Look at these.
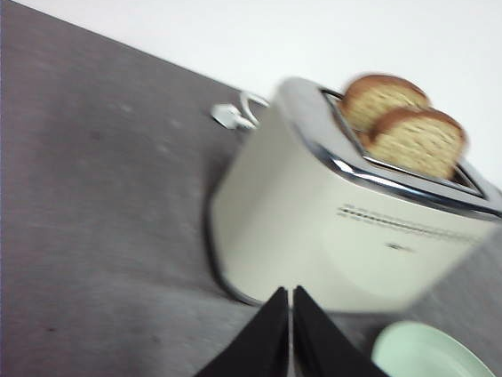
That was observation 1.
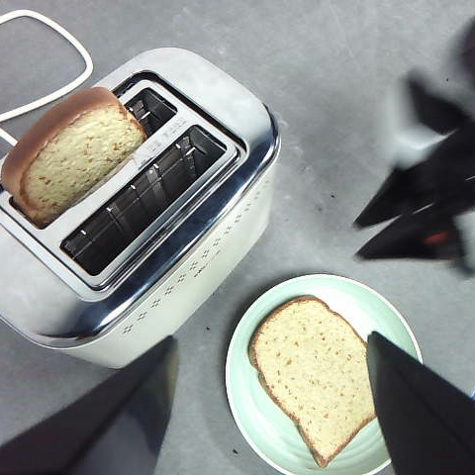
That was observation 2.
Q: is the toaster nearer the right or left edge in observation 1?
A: right
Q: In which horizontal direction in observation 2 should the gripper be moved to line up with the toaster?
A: left
